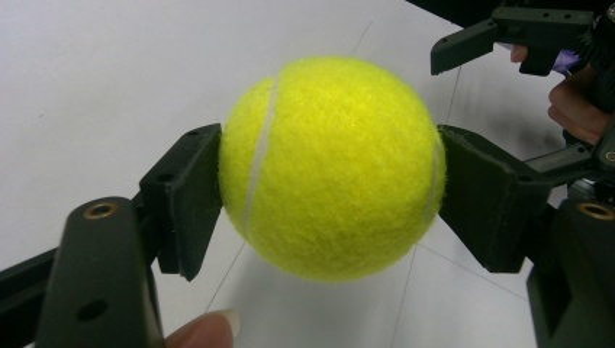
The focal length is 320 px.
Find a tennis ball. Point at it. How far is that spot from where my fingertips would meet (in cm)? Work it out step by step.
Where the fingertips would meet: pixel (321, 160), depth: about 10.8 cm
Tennis ball: pixel (334, 167), depth: about 7.0 cm
Ahead = object depth - fingertip depth = 7.0 - 10.8 = -3.8 cm
Right of the fingertips: about 0.1 cm
Down from the fingertips: about 0.3 cm
Distance = sqrt(ahead^2 + right^2 + down^2) = sqrt((-3.8)^2 + 0.1^2 + 0.3^2) = 3.8 cm
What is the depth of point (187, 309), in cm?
14.7
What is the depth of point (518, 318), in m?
0.188
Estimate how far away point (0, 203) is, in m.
0.149
